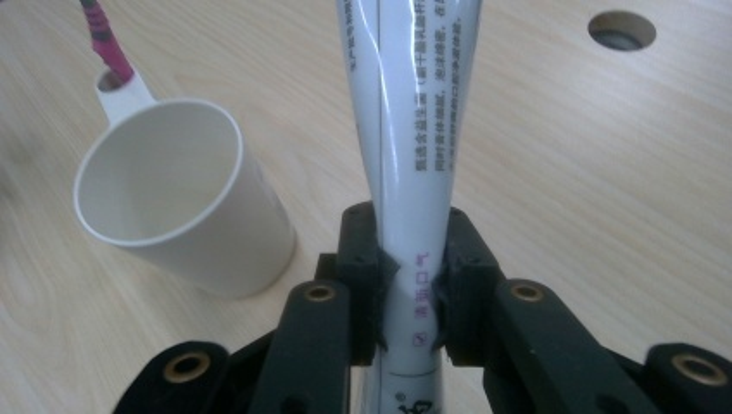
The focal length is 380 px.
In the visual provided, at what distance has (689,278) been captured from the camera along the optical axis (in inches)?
8.26

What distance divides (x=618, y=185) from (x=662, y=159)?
0.121ft

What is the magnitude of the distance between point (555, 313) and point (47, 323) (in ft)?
1.01

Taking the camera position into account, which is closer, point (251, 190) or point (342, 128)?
point (251, 190)

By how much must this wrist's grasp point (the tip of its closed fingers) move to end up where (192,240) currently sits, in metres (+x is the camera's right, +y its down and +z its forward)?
(-0.082, 0.008, 0.047)

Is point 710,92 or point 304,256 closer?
point 304,256

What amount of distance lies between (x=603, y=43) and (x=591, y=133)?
9.7 cm

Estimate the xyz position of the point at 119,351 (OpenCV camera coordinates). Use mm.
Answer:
(-152, 90, 231)

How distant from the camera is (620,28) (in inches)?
12.16

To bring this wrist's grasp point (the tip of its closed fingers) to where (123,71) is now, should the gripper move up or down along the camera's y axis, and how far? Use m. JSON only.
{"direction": "up", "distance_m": 0.074}

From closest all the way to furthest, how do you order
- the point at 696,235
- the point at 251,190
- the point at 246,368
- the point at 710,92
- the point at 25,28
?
1. the point at 246,368
2. the point at 251,190
3. the point at 696,235
4. the point at 710,92
5. the point at 25,28

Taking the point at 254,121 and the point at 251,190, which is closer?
the point at 251,190

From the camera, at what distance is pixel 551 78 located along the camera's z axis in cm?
28.8

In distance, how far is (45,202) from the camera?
0.960ft

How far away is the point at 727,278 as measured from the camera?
208 millimetres

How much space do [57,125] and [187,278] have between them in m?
0.25

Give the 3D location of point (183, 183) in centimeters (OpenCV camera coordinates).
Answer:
(-10.4, -1.3, 21.4)

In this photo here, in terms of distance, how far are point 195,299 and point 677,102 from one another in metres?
0.36

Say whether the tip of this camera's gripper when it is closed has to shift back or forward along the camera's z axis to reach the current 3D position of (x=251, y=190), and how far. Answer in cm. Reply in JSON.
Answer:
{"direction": "forward", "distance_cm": 6.2}

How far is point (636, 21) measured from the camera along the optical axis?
1.007ft

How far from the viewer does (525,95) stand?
283 millimetres

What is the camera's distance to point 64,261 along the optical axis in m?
0.27

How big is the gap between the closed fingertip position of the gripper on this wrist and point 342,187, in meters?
0.16

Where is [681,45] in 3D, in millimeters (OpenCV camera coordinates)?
(244, -124, 288)

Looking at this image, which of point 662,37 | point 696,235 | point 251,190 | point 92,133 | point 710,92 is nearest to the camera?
point 251,190

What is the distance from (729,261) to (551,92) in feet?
0.50

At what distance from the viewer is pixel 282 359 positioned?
0.05 metres
